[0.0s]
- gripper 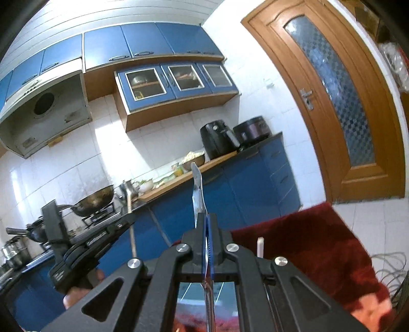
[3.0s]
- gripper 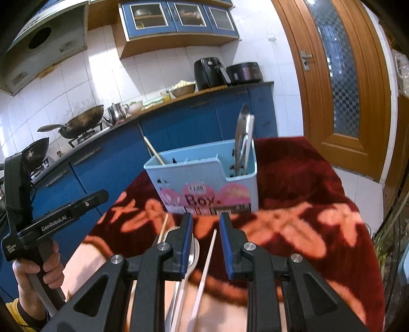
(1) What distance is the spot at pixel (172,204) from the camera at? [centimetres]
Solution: 29.4
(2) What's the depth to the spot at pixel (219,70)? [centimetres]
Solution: 99.2
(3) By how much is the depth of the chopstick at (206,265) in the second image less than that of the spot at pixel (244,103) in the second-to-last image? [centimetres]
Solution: 124.8
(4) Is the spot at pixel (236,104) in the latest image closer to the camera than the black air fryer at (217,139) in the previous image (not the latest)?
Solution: Yes
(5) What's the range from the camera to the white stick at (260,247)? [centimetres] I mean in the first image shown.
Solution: 16.7
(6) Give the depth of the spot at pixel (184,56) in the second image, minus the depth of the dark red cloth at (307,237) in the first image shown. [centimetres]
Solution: 84.7
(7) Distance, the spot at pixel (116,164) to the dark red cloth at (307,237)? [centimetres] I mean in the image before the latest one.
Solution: 121.3
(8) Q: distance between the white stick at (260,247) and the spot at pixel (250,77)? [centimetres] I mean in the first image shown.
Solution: 152.9
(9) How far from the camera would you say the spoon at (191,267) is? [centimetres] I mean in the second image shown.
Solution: 18.4
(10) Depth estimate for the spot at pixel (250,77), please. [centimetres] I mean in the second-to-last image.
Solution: 122.8
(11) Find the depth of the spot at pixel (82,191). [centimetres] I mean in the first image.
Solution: 89.4
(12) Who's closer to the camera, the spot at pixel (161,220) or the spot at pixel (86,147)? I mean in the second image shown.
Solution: spot at pixel (161,220)
